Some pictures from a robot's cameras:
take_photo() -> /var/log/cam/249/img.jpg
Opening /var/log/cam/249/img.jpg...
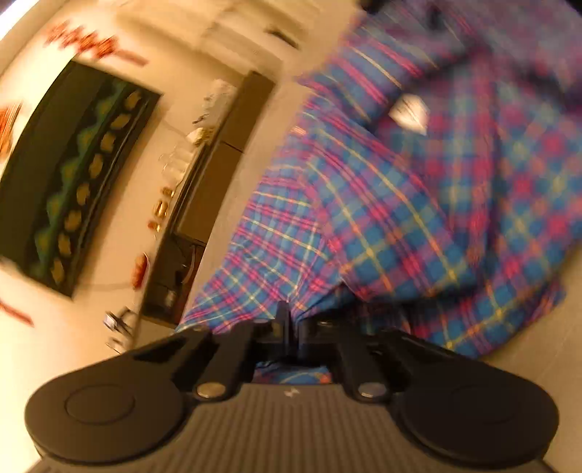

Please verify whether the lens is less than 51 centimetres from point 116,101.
Nope.

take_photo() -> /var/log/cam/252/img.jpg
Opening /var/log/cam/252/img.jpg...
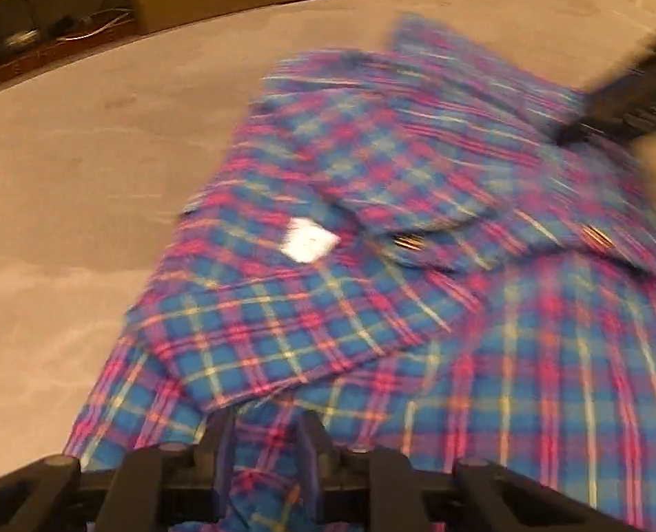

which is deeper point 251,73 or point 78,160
Point 251,73.

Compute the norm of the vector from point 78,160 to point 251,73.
14 centimetres.

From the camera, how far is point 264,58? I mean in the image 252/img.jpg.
38 centimetres.

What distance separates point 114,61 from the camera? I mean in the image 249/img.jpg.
126 centimetres.

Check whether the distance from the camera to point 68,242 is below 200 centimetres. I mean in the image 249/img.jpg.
Yep.

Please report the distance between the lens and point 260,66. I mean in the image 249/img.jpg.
162 centimetres.

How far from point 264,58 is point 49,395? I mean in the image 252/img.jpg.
30 centimetres.

